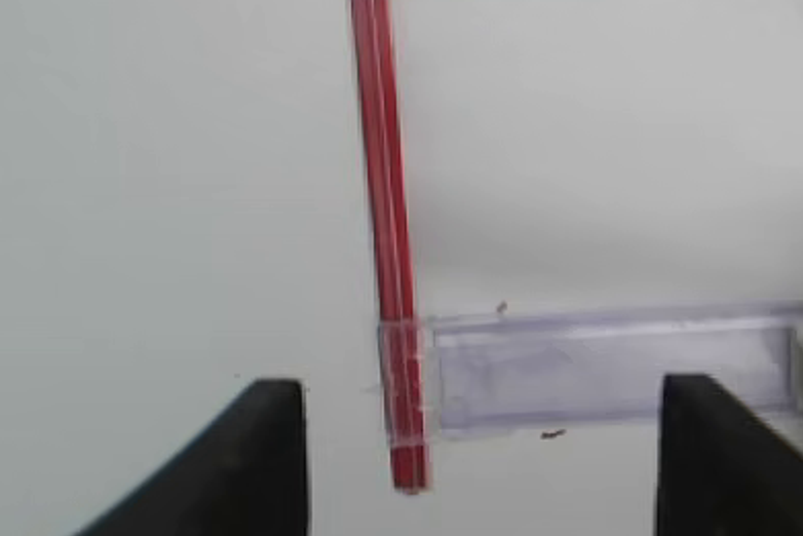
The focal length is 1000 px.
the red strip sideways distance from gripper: 22 mm left.
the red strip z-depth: 304 mm.
